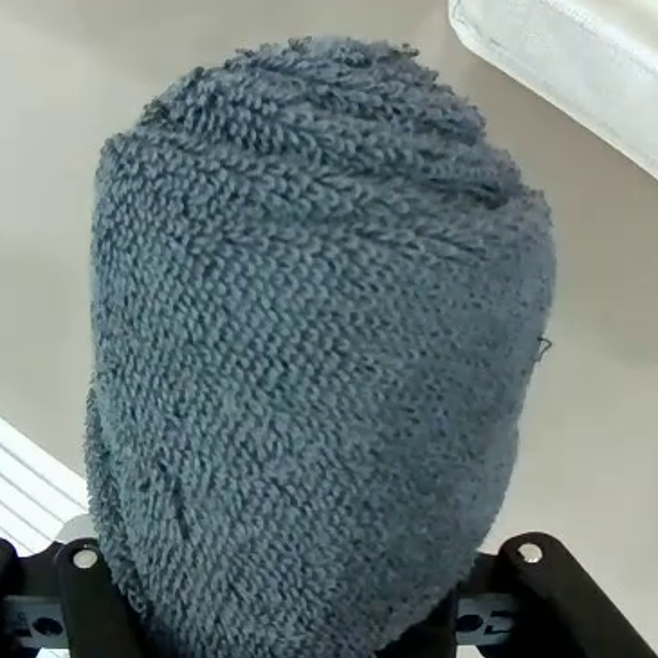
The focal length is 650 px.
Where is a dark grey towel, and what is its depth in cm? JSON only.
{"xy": [314, 374], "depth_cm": 7.5}
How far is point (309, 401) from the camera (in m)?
0.08
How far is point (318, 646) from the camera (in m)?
0.08
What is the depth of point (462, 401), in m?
0.08
